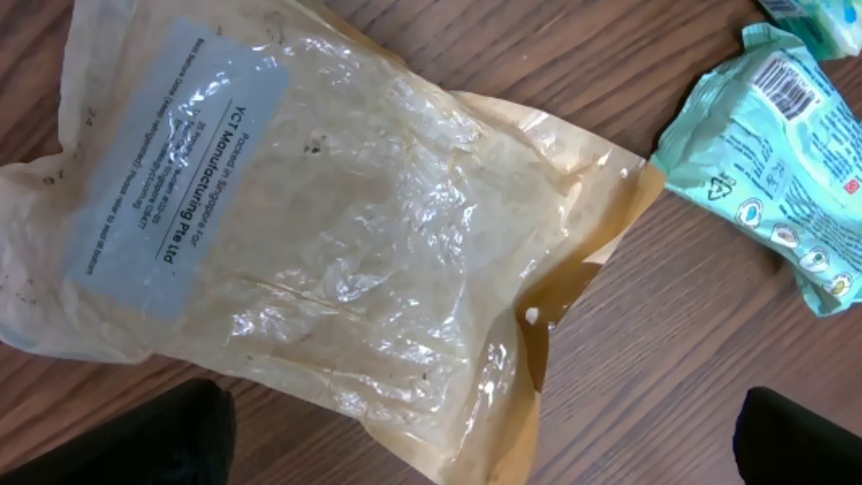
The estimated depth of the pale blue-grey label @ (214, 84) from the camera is 14.1 centimeters.
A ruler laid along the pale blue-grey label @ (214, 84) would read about 7.8 centimeters.
